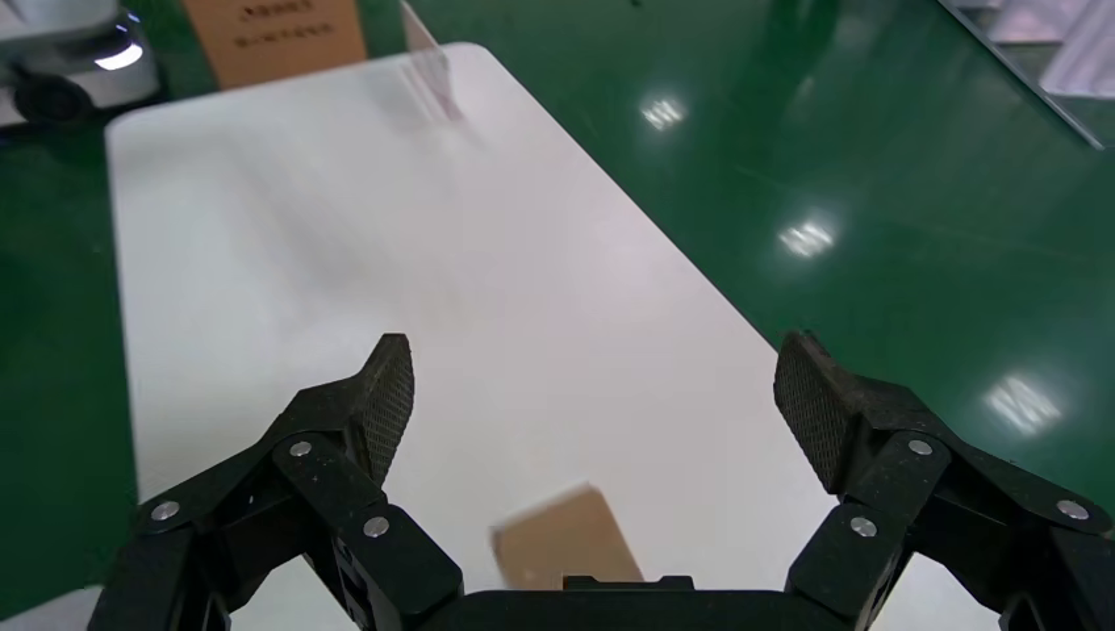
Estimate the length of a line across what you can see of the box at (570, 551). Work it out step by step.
True size: about 5.0 cm
Endpoints: (504, 582), (618, 529)
Size in pixels = sqrt((618 - 504)^2 + (582 - 529)^2) = 126 px
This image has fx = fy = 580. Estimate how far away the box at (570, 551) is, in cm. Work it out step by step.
Distance = focal length * true size / size in pixels = 580 * 5.0 / 126 = 23.0 cm
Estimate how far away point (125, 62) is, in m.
1.52
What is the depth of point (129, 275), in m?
0.60
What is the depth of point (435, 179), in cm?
68.5
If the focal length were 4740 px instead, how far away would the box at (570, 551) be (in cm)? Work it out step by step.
Distance = focal length * true size / size in pixels = 4740 * 5.0 / 126 = 188.1 cm
